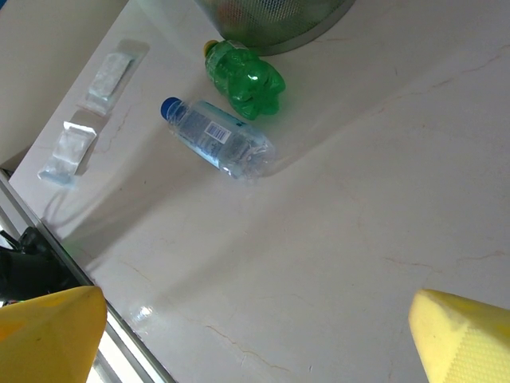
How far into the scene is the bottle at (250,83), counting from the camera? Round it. 32cm
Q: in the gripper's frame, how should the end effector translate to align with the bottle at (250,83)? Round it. 1cm to the left; 3cm up
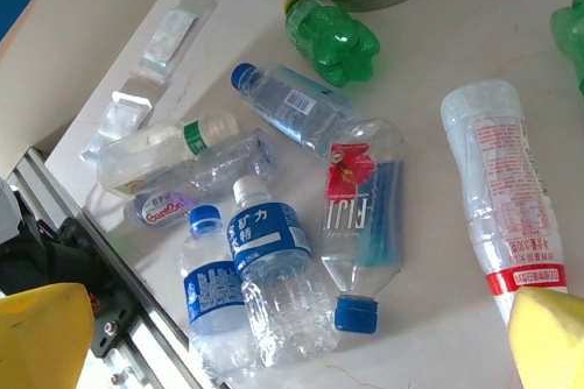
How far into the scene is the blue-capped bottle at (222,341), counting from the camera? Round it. 36cm
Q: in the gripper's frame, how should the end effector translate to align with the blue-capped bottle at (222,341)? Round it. 6cm to the left; 23cm down
